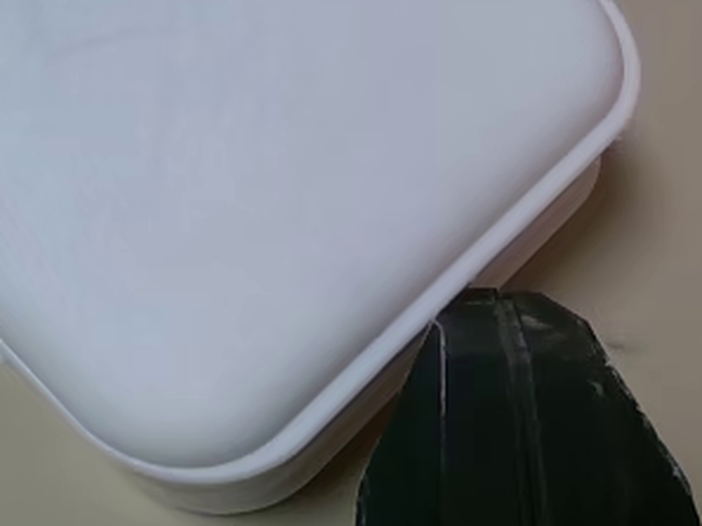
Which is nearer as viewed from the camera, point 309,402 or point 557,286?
point 309,402

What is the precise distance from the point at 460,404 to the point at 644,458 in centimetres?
1.8

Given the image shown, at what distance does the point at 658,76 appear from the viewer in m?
0.164

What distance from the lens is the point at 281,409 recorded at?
9.9cm

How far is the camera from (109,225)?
0.106m

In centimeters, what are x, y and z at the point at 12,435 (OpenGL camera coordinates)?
(-4.5, -2.3, -12.6)

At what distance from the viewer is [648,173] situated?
153 millimetres

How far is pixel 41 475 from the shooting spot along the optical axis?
0.123 metres

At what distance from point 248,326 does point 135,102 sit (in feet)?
0.104

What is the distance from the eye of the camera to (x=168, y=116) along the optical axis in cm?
11.2

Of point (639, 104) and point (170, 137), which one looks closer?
point (170, 137)

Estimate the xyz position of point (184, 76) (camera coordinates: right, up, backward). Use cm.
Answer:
(-2.0, 2.3, -11.4)

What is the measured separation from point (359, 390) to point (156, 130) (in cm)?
3.9

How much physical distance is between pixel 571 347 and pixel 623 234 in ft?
0.188

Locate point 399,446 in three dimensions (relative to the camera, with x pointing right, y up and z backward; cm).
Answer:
(0.5, -1.7, -8.8)

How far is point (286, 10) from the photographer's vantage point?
120 mm

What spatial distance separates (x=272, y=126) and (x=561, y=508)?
57mm

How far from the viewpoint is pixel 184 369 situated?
9.9 cm

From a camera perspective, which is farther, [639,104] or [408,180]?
[639,104]

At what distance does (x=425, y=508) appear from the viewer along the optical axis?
8.0cm

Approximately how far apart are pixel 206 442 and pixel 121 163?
34 mm
